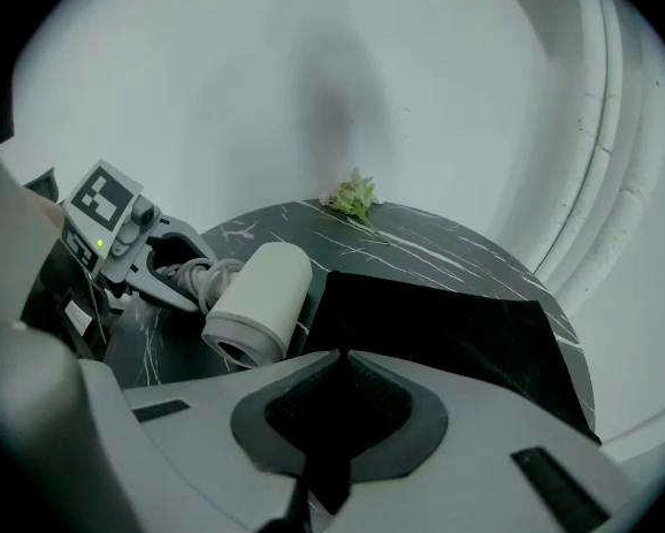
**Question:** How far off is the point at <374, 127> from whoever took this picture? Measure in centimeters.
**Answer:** 40.4

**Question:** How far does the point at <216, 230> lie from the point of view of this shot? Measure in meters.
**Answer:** 0.368

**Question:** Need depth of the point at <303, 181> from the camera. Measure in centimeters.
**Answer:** 49.0

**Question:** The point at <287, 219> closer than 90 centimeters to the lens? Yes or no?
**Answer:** yes

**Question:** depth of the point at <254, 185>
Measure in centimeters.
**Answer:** 48.0

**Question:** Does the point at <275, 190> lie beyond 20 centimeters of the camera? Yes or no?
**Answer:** yes

